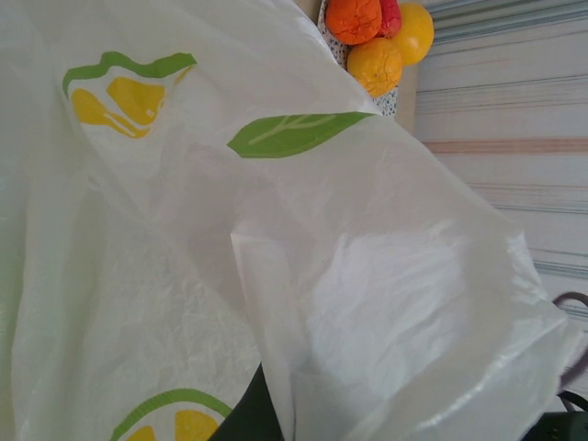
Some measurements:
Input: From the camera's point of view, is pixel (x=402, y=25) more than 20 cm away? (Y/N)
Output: Y
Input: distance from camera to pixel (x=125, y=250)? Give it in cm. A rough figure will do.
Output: 22 cm
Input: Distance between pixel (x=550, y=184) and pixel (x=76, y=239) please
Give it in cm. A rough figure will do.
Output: 75 cm
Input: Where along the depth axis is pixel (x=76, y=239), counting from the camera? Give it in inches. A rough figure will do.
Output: 8 in
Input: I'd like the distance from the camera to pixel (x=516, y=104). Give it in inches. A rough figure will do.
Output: 26 in
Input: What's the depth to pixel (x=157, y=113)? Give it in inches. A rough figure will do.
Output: 8 in
